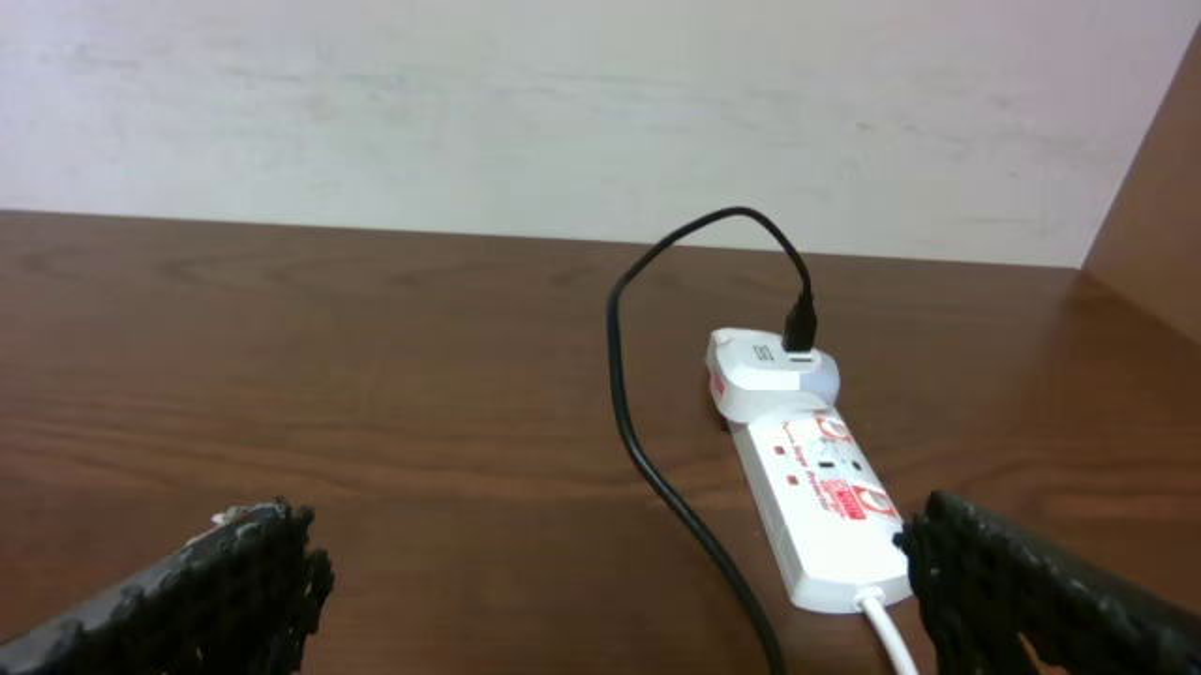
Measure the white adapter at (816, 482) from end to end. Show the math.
Real size: about 15.5 cm
Endpoints: (759, 333), (865, 609)
Apparent size = sqrt((865 - 759)^2 + (609 - 333)^2) = 296 px
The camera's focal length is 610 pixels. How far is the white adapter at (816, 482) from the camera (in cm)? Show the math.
Depth = focal length * real size / apparent size = 610 * 15.5 / 296 = 31.9 cm
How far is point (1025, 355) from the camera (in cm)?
48.5
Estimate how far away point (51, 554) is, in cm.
27.5
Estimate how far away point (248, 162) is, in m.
0.568
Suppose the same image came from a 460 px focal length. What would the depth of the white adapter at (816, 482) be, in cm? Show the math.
Depth = focal length * real size / apparent size = 460 * 15.5 / 296 = 24.1 cm
